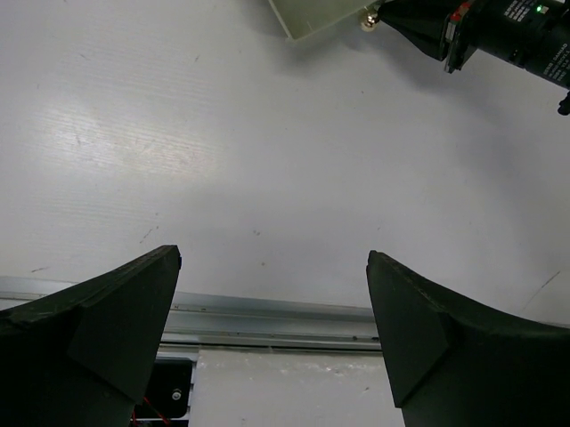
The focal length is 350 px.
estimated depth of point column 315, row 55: 426 millimeters.
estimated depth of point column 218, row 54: 400 millimeters.
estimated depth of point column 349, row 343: 483 millimeters.
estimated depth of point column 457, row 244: 500 millimeters.
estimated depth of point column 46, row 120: 366 millimeters.
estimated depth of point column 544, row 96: 512 millimeters.
